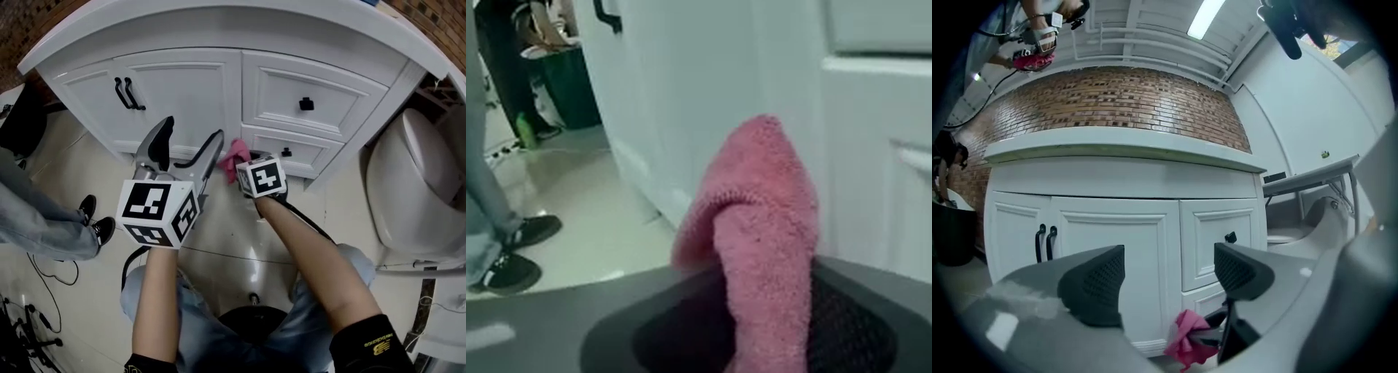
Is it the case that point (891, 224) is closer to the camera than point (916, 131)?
no

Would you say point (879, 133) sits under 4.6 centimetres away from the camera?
no

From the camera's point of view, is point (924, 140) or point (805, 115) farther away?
point (805, 115)

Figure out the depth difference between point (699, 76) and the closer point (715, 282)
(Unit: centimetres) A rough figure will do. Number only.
10

